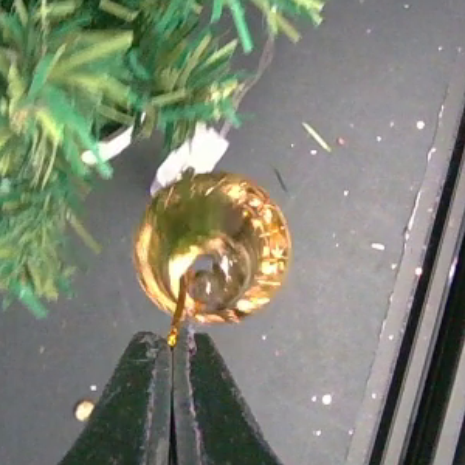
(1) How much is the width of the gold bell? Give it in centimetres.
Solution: Close to 3.3 cm.
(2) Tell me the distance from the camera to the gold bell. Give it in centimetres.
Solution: About 12.4 cm from the camera.
